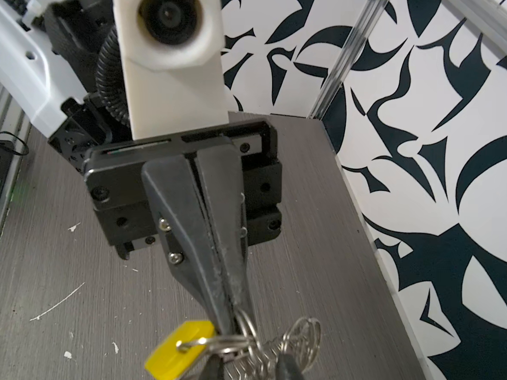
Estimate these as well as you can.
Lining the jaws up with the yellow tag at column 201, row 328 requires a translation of 18mm left and 1mm up.
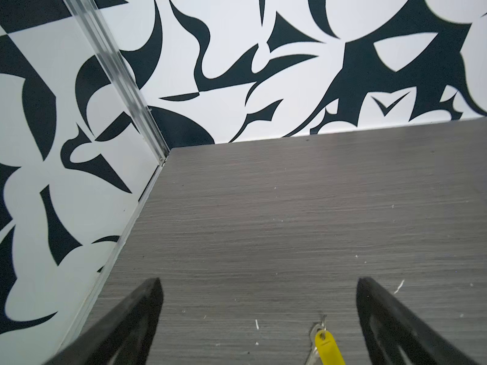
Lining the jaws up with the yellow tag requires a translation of 82mm right and 181mm down.
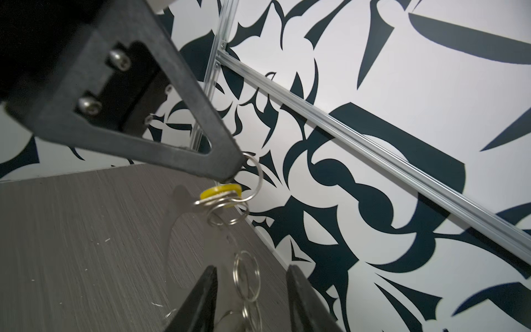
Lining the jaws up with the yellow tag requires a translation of 7mm left and 36mm up.
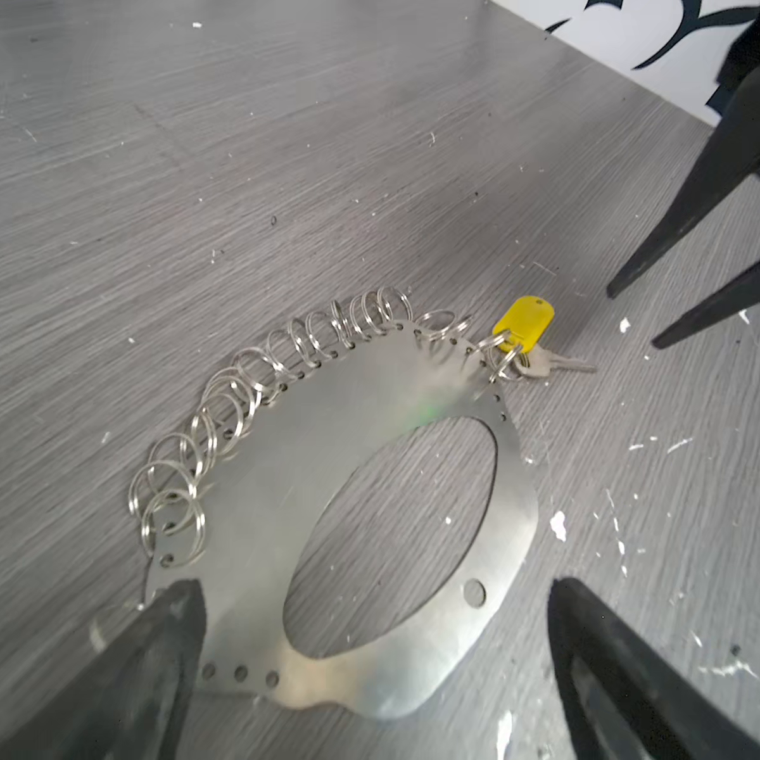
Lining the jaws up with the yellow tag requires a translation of 89mm right and 3mm up.
